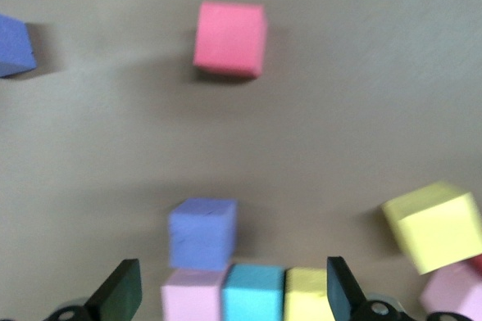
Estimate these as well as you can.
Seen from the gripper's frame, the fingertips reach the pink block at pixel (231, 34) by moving 0.01m left, 0.15m up and 0.17m forward.
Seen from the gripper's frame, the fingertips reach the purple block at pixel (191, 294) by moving 0.06m left, 0.12m down and 0.16m forward.
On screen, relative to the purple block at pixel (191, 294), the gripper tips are higher.
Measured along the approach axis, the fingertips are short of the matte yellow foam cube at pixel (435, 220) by 0.14m.
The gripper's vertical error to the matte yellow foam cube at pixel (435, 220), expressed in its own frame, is 0.03m down.
